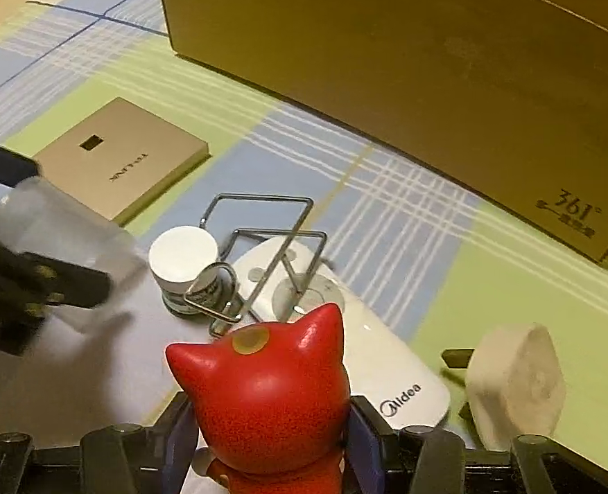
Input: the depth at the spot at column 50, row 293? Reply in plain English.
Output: The spot at column 50, row 293 appears at a camera distance of 18.2 cm.
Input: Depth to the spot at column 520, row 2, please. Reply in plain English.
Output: From the viewpoint of this photo, the spot at column 520, row 2 is 19.0 cm away.
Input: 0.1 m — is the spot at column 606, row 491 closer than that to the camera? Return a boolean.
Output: True
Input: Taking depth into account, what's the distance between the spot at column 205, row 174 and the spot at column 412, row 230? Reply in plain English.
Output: In the real scene, the spot at column 205, row 174 and the spot at column 412, row 230 are separated by 12.1 cm, point to point.
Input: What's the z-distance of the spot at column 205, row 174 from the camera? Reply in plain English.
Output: In this image, the depth of the spot at column 205, row 174 is roughly 29.5 cm.
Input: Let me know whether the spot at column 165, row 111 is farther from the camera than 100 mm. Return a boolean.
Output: True
